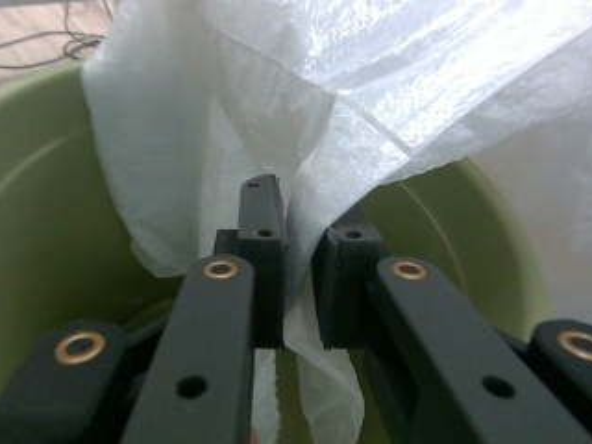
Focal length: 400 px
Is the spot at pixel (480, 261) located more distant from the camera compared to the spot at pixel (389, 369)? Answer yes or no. Yes
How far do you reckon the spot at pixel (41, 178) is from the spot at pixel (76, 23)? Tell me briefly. It comes to 230.0 cm.
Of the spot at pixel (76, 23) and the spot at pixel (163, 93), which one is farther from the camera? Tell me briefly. The spot at pixel (76, 23) sits farther back.
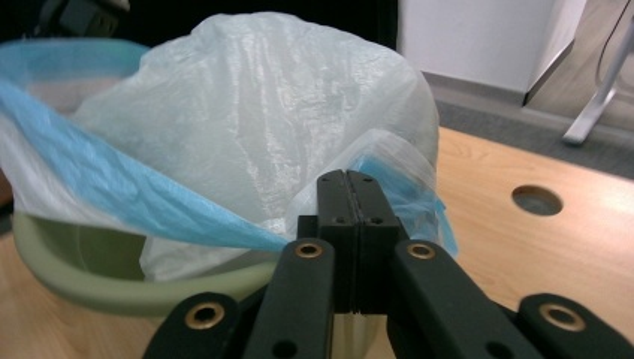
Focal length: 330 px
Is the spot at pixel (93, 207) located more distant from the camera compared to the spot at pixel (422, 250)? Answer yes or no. Yes
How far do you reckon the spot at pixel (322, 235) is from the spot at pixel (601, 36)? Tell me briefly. It comes to 279.9 cm.
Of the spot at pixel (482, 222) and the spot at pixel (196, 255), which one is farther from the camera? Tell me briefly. The spot at pixel (482, 222) sits farther back.
